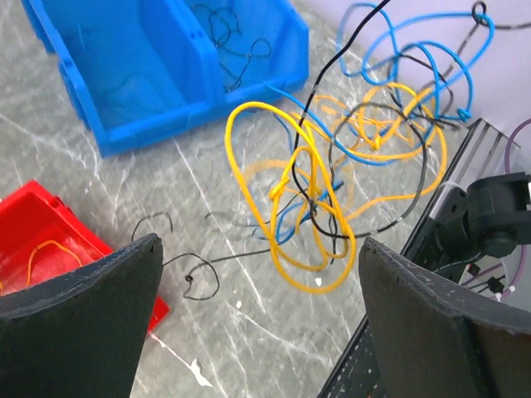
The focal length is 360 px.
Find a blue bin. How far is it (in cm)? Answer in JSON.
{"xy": [167, 61], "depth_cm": 51.6}
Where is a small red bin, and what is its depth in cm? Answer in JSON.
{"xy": [31, 220], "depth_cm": 36.4}
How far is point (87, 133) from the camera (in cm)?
45.8
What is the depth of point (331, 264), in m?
0.47
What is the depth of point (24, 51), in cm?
48.1
